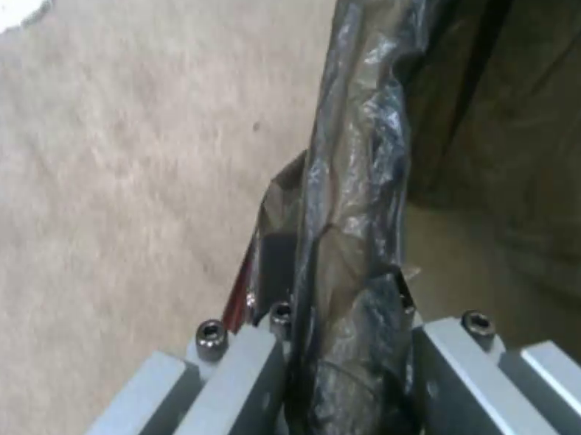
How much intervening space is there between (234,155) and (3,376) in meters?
0.29

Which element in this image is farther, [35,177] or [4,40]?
[4,40]

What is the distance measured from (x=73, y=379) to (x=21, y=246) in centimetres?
13.1

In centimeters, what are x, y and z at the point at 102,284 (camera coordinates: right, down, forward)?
(-19.3, 5.2, 36.1)

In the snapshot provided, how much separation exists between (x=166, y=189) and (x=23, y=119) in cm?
19.7

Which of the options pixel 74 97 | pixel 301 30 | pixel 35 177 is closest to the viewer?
pixel 35 177

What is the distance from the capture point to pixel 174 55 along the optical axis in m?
0.49

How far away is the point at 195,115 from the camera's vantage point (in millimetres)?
460

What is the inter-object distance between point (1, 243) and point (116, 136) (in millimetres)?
150

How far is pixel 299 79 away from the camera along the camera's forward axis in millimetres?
505

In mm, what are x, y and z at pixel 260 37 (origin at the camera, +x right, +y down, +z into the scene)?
(-43, -195, 527)

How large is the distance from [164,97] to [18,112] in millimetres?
179

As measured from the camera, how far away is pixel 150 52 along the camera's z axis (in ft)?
1.61

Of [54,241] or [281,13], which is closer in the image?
[54,241]

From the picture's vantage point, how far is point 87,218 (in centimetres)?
38.7

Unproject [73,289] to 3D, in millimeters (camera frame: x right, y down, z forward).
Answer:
(-222, 56, 355)

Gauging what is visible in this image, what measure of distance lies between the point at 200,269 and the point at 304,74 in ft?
0.84

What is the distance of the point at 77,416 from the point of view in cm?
31.0

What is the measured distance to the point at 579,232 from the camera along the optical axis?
23.1cm

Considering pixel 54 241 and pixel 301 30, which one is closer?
pixel 54 241

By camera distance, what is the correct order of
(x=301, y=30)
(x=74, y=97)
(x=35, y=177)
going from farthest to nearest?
(x=301, y=30) > (x=74, y=97) > (x=35, y=177)

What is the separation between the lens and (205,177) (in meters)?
0.43

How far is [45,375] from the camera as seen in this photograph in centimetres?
32.0
